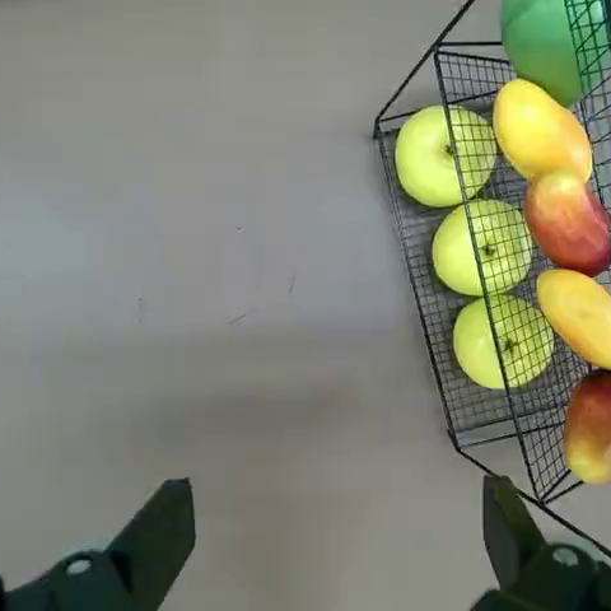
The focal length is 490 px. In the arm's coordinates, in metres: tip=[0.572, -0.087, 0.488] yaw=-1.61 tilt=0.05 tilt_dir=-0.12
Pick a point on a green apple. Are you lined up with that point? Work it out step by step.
Green apple: pixel (425, 155)
Going straight down, the gripper lands at: (362, 326)
Gap right in the image ≈ 0.070 m
Gap up in the image ≈ 0.193 m
Image right, in the arm's axes = (cos(yaw), sin(yaw)) = (cos(-1.61), sin(-1.61)) = (-0.039, -0.999)
Image up, in the arm's axes = (-sin(yaw), cos(yaw)) = (0.999, -0.039)
Move = gap right × image right + gap up × image up = 0.070 × (-0.039, -0.999) + 0.193 × (0.999, -0.039) = (0.190, -0.077) m
New position = tip + move = (0.572, -0.087) + (0.190, -0.077) = (0.762, -0.164) m
Length of the move = √(0.190² + (-0.077)²) = 0.205 m
Lined up (within 0.02 m)? 0.205 ≥ 0.02, so no
